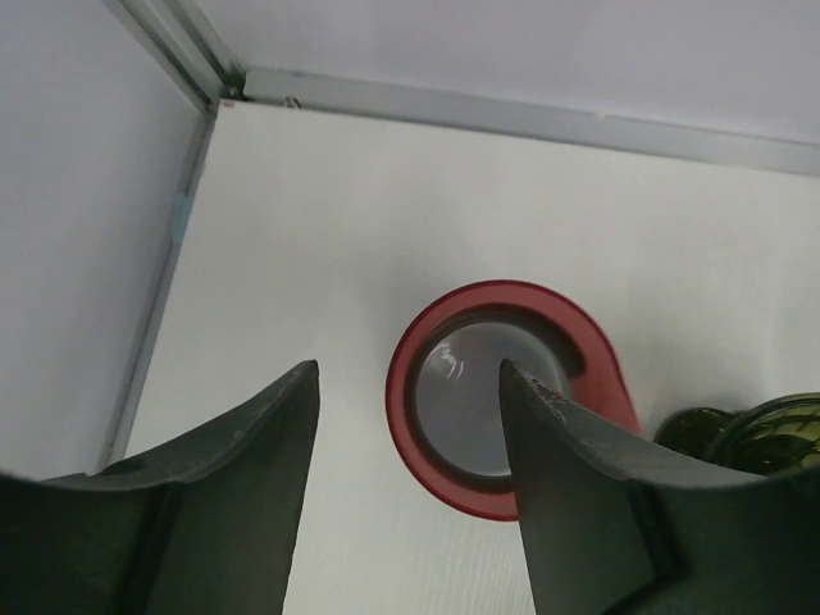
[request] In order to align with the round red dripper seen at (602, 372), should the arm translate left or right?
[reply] Right.
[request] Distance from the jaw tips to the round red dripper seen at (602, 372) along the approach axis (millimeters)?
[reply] 5 mm.
